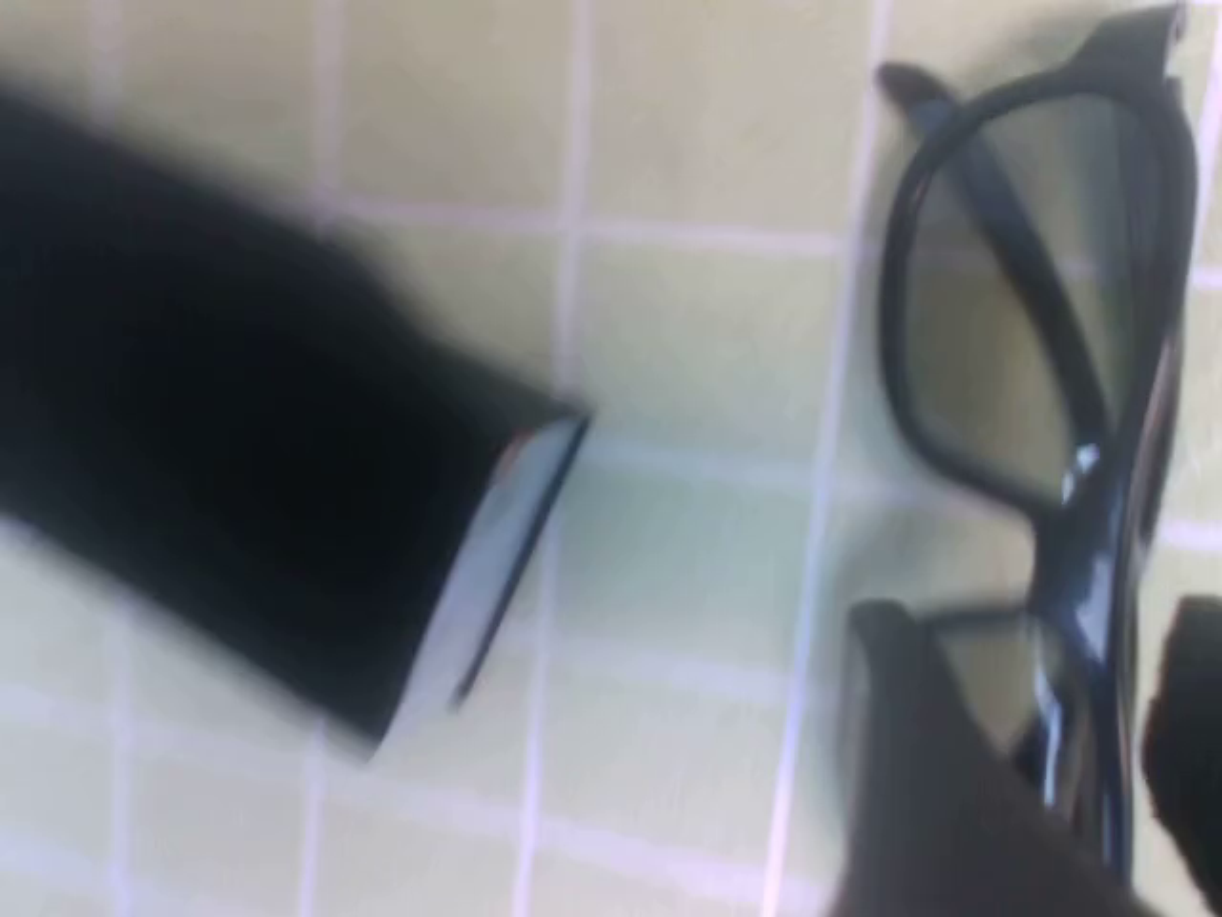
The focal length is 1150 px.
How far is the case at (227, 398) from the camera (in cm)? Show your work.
True size ≈ 7.4 cm
Edge pixels: (112, 576), (329, 243)
Size in pixels = √((329 - 112)² + (576 - 243)²) = 397 px
Distance = focal length · true size / size in pixels = 1150 · 7.4 / 397 = 21.4 cm
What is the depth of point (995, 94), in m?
0.182
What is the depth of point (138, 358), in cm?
20.2
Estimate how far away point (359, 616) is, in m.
0.196
